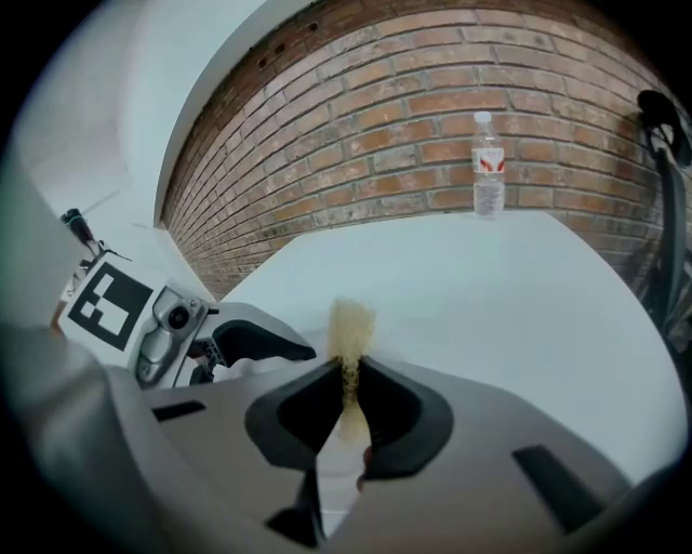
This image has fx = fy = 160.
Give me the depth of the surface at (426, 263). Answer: 24.7 centimeters
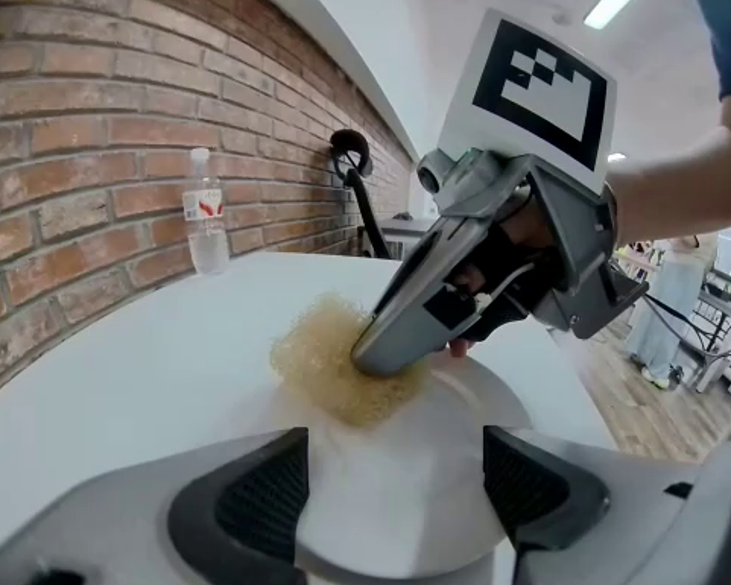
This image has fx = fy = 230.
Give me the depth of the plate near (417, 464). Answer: 9.7 centimeters
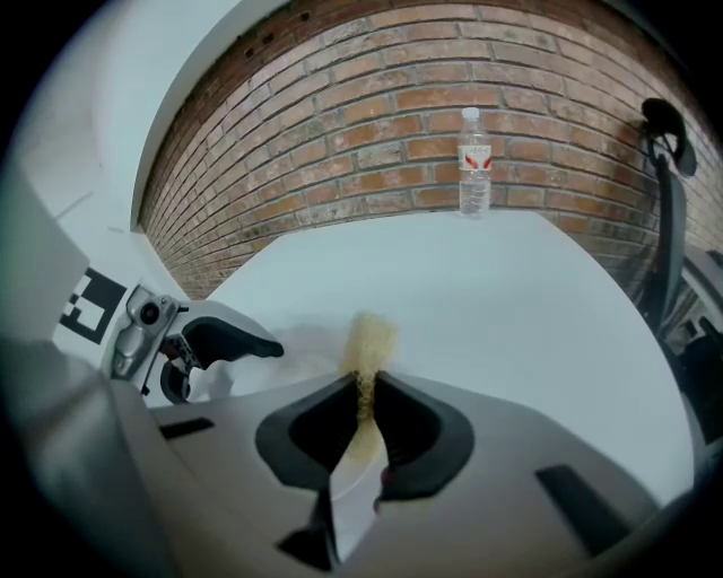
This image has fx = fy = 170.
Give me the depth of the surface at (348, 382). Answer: 9.0 centimeters
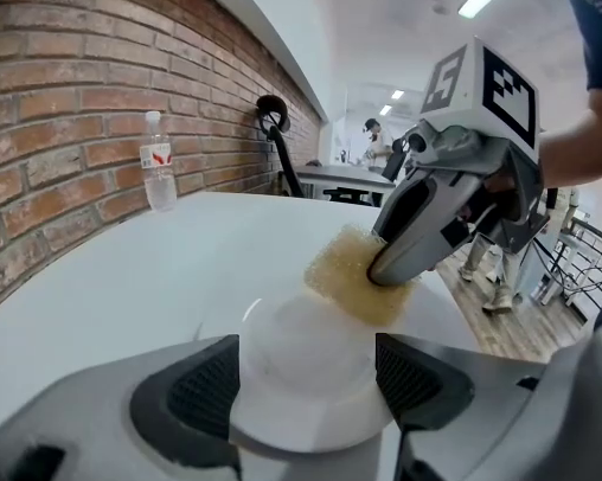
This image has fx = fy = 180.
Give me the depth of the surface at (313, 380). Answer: 9.2 centimeters
